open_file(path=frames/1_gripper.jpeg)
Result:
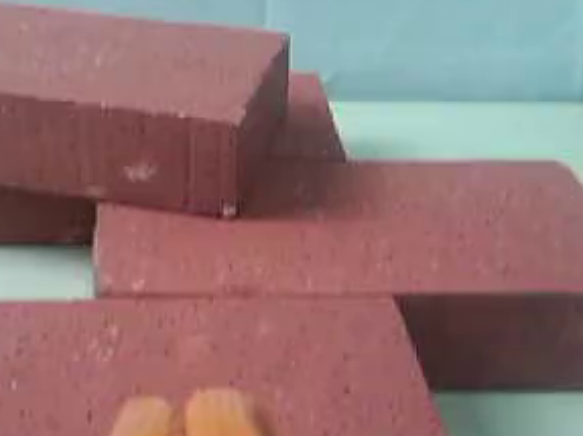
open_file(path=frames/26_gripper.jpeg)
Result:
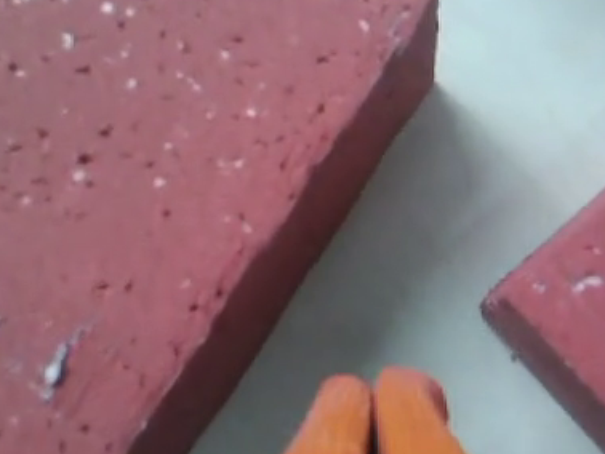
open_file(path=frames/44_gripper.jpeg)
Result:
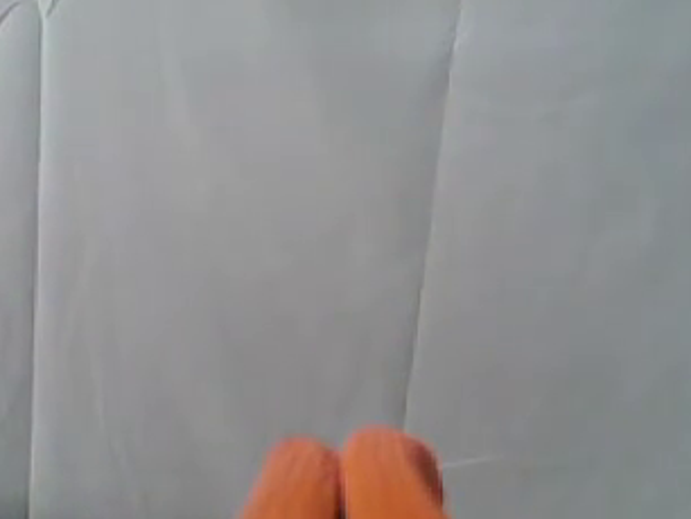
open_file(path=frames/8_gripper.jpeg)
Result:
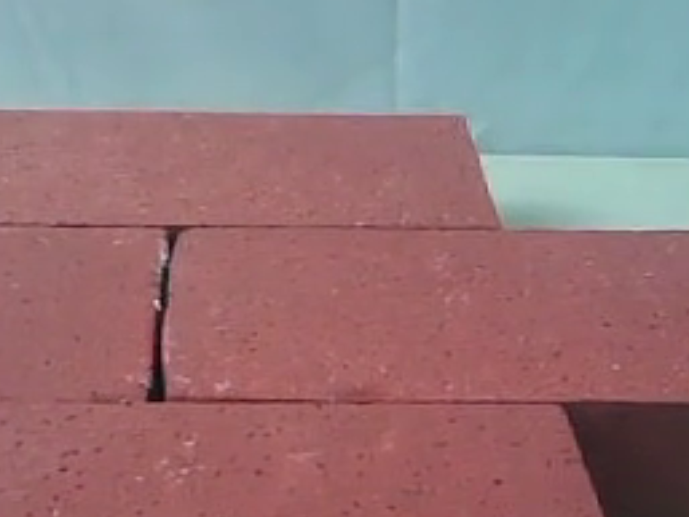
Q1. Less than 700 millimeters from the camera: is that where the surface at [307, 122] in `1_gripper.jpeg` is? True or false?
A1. True

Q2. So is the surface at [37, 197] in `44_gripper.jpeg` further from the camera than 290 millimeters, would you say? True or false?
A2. True

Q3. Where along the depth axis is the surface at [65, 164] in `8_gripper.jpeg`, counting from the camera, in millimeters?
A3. The surface at [65, 164] in `8_gripper.jpeg` sits about 543 millimeters away.

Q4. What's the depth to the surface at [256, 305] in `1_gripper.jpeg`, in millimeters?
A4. Close to 399 millimeters.

